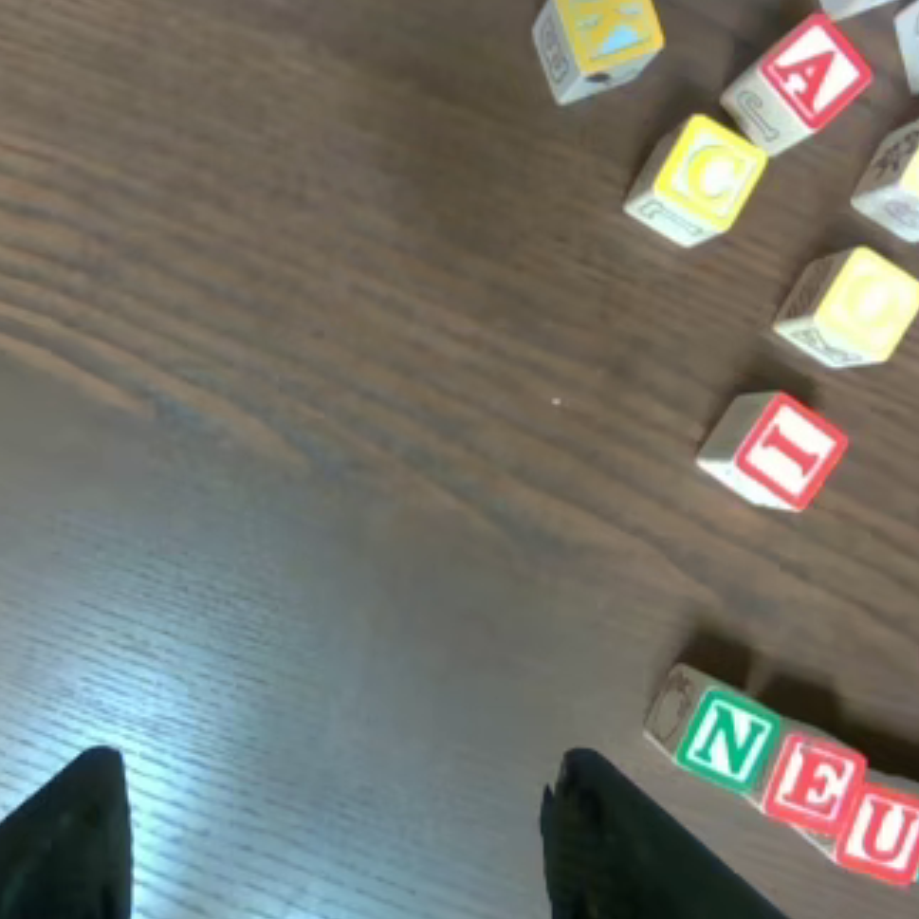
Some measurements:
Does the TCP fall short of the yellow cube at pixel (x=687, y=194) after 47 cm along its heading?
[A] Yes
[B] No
B
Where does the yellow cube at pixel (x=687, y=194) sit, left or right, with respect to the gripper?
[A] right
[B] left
A
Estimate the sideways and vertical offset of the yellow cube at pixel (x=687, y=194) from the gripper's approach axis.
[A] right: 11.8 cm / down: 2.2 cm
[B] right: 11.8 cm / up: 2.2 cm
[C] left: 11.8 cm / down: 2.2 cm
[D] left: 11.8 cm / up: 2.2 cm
B
